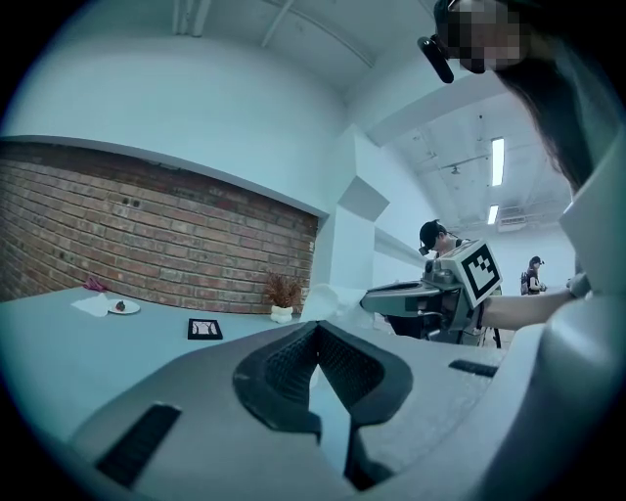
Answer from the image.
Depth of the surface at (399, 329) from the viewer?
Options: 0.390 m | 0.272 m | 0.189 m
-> 0.189 m
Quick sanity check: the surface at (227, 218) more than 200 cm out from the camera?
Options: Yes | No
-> No
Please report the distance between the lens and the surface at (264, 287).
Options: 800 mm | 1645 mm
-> 800 mm
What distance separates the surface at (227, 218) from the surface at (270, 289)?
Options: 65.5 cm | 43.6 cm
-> 43.6 cm
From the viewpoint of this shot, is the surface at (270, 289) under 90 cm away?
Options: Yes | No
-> Yes
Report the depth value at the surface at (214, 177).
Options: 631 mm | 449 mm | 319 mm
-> 631 mm
